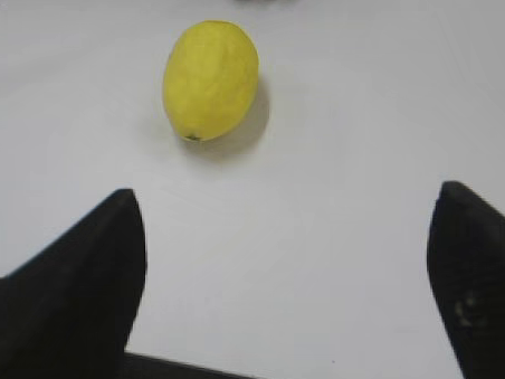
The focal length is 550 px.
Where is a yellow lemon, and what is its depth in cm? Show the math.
Position in the image: (212, 66)
Edges: (211, 21), (211, 139)
Size in pixels = 139 - 21 = 118 px
Actual size ≈ 7.2 cm
Distance from the camera = focal length × actual size / size in pixels = 550 × 7.2 / 118 = 33.6 cm
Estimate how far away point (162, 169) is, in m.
0.35
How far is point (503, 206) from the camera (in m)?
0.35
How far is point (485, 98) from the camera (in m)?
0.39
